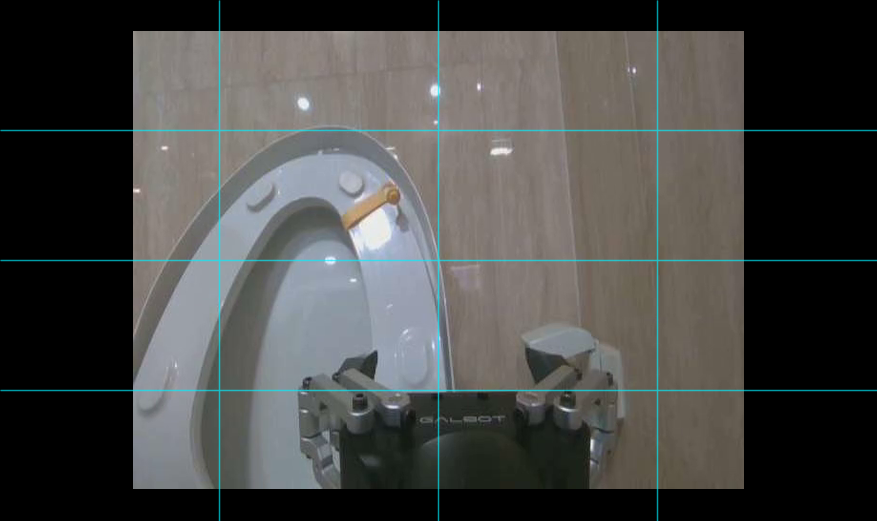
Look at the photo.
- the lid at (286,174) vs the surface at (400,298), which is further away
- the lid at (286,174)
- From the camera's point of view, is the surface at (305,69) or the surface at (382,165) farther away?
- the surface at (305,69)
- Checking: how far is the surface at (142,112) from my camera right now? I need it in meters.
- around 0.67 m
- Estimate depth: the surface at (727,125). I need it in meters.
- around 0.29 m
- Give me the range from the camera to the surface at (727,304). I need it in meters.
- around 0.30 m
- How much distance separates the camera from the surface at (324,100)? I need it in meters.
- around 0.66 m
